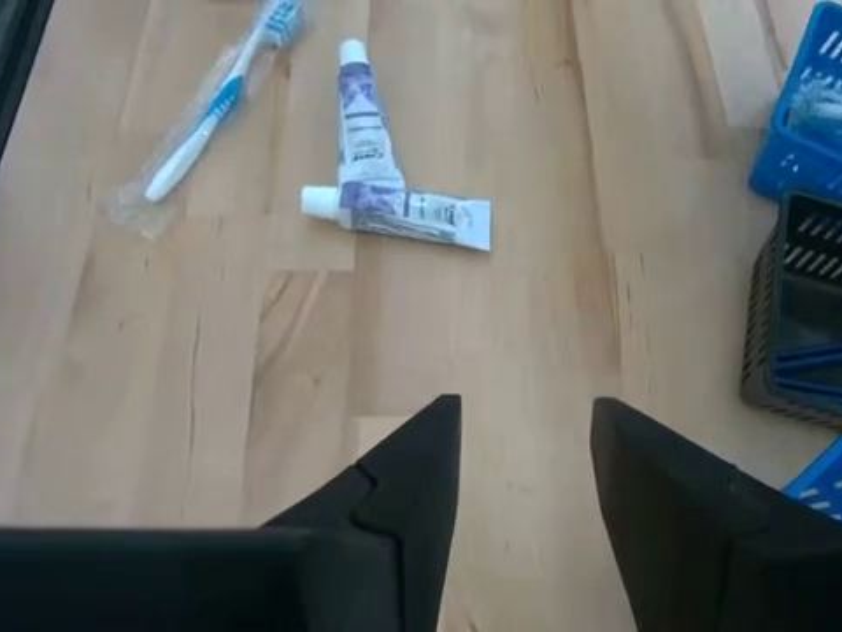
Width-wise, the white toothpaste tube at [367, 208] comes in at two centimetres.
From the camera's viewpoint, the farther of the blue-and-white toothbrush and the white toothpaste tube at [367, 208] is the blue-and-white toothbrush.
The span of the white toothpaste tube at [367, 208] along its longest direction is ten centimetres.
